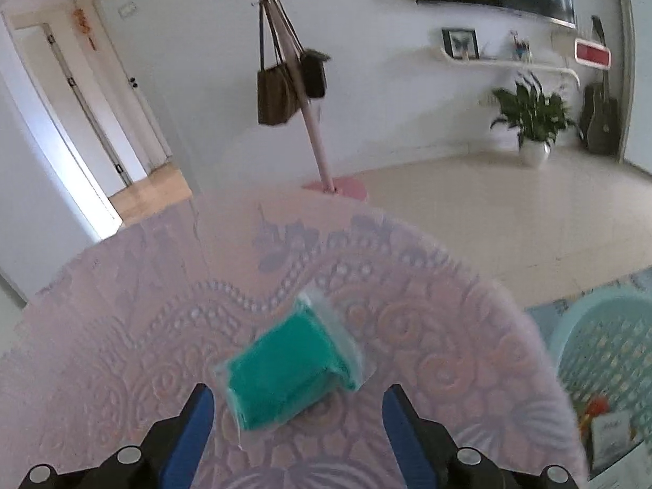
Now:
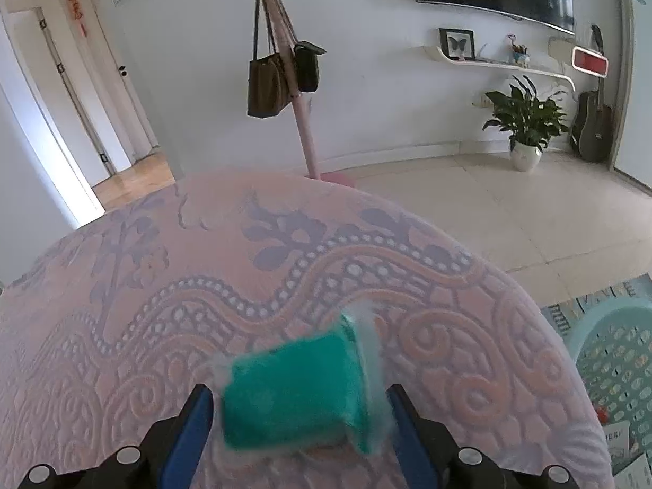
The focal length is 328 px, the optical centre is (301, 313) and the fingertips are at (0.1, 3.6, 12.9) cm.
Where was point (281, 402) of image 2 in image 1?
[275, 384]
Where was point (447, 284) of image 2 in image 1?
[421, 279]
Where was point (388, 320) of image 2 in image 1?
[368, 310]
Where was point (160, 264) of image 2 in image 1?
[178, 271]
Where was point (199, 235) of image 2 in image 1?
[211, 245]
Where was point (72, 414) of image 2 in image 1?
[102, 400]
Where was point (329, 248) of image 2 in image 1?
[321, 252]
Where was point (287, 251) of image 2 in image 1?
[285, 256]
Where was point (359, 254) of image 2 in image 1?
[346, 256]
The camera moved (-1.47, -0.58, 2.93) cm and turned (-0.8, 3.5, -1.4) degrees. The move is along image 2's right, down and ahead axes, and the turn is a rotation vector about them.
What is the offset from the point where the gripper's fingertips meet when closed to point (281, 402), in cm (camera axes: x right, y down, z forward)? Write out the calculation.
Match in image 1: (275, 384)
Lens distortion: small
With the camera's turn undone = (275, 384) rotated by (0.8, -3.5, 1.4) degrees = (253, 379)
Parallax in x = 253 - 281 = -28 px
Pixels from centre = 253 - 301 = -48 px
Depth = (focal length * move right - pixels from centre * move ahead) / parallax = (328 * (-1.47) - (-48) * 2.93) / (-28) = (-482.16 - (-140.64)) / (-28) = -341.52 / (-28) = 12.2 cm
Right of the camera = (x - centre x) * depth / focal length = (281 - 301) * 12.2 / 328 = -0.7 cm
Down from the camera = (y - centre y) * depth / focal length = (402 - 313) * 12.2 / 328 = 3.3 cm
Offset = (right, down, depth) - fingertips = (-0.7, 3.3, 12.2) - (0.1, 3.6, 12.9) = (-0.8, -0.3, -0.7) cm
Between the fingers? yes
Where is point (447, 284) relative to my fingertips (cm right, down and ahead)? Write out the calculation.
Match in image 1: (421, 279)
Lens distortion: too large to triangulate
Depth by eye ≈ 15.0 cm
Right of the camera ≈ 7.2 cm
Down from the camera ≈ -1.4 cm
Offset = (right, down, depth) - fingertips = (7.2, -1.4, 15.0) - (0.1, 3.6, 12.9) = (7.1, -5.0, 2.1) cm
Between the fingers? no
